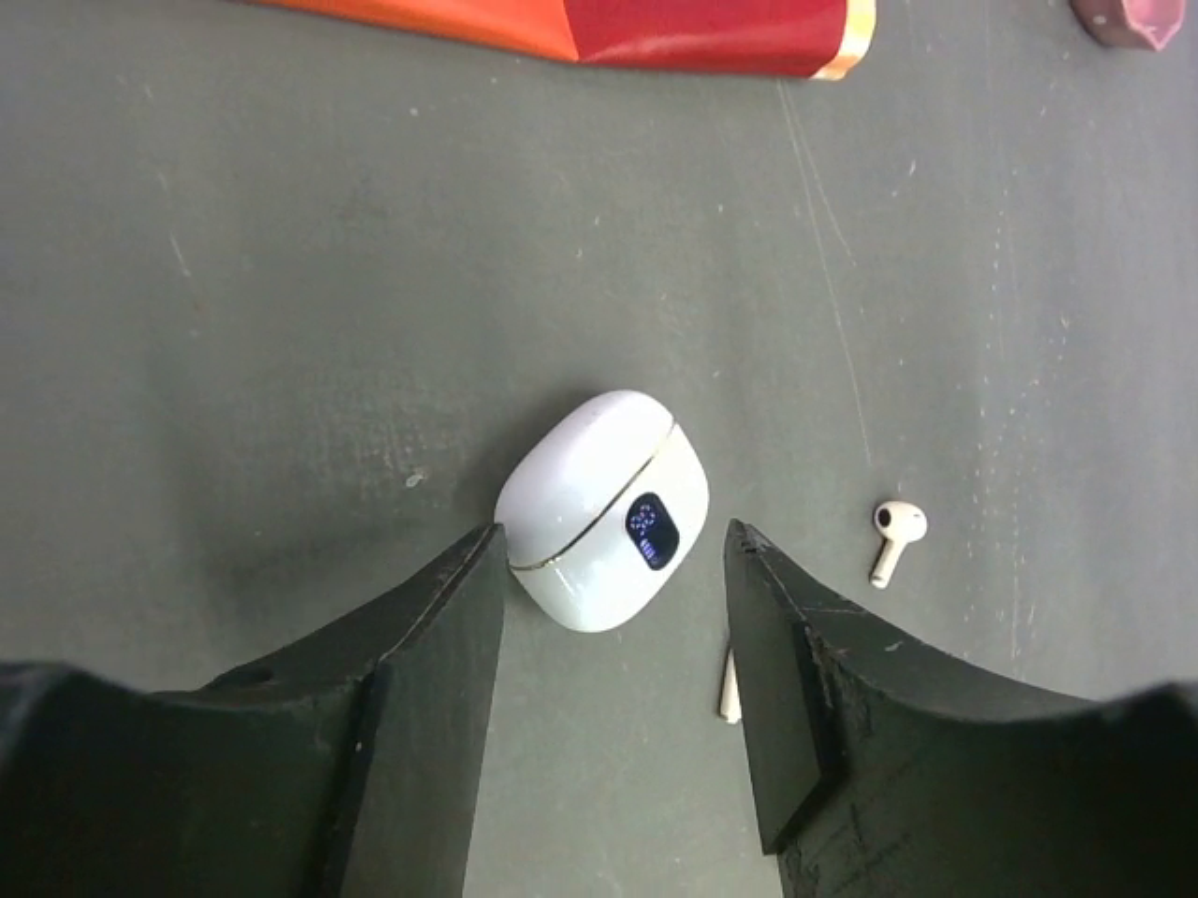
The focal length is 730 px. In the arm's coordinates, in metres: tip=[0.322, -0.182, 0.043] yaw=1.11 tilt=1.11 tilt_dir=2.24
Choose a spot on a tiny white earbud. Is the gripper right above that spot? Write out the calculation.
Tiny white earbud: pixel (901, 522)
Where the gripper would land: (589, 542)
Gap right in the picture ≈ 0.151 m
Gap up in the picture ≈ 0.000 m
Picture right, in the arm's axes = (cos(yaw), sin(yaw)) = (cos(1.11), sin(1.11)) = (0.445, 0.896)
Picture up, in the arm's axes = (-sin(yaw), cos(yaw)) = (-0.896, 0.445)
Move = gap right × picture right + gap up × picture up = 0.151 × (0.445, 0.896) + 0.000 × (-0.896, 0.445) = (0.067, 0.135) m
Goal = tip + move = (0.322, -0.182) + (0.067, 0.135) = (0.389, -0.047) m
Length of the move = √(0.067² + 0.135²) = 0.151 m
Lined up (within 0.02 m)? 0.151 ≥ 0.02, so no
